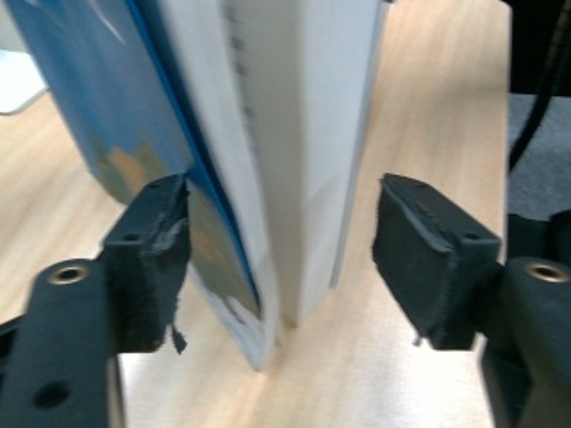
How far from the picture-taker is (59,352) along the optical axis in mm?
53

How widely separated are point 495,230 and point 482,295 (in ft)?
0.509

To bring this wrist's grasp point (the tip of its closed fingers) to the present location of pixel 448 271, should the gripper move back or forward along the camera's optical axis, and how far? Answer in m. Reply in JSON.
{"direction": "back", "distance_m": 0.039}

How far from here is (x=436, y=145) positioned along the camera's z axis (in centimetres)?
25.7

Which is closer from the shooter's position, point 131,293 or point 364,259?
point 131,293

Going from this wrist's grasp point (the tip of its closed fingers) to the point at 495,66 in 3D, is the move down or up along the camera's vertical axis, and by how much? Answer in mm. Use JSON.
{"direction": "up", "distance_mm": 119}

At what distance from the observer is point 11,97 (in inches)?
11.70

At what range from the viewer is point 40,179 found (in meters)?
0.238

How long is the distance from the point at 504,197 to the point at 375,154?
0.076 metres

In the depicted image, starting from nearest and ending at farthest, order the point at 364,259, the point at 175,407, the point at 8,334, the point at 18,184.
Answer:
the point at 8,334, the point at 175,407, the point at 364,259, the point at 18,184

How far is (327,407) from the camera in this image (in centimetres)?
15.3

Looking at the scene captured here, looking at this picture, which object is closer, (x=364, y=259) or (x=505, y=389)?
(x=505, y=389)

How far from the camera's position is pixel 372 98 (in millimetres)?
291

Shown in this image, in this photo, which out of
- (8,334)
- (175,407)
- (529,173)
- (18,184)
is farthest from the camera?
(529,173)

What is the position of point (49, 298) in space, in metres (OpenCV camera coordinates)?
(-0.040, 0.014, 0.063)

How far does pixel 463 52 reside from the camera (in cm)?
33.4

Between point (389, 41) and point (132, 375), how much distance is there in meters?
0.328

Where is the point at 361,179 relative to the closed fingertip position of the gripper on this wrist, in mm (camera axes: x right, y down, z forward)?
(43, -23, 124)

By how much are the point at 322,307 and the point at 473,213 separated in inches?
4.09

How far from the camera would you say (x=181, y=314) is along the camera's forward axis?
7.01 inches

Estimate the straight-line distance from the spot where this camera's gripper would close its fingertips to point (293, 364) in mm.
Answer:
81

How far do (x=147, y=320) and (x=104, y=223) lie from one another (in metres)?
0.157

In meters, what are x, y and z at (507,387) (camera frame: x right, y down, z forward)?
(0.037, 0.029, 0.067)

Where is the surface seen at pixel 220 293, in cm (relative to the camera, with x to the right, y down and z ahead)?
(-2.8, 3.4, 16.5)

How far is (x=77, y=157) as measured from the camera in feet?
0.821

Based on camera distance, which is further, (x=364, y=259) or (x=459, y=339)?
(x=364, y=259)

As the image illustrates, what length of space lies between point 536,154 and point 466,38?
1.062 m
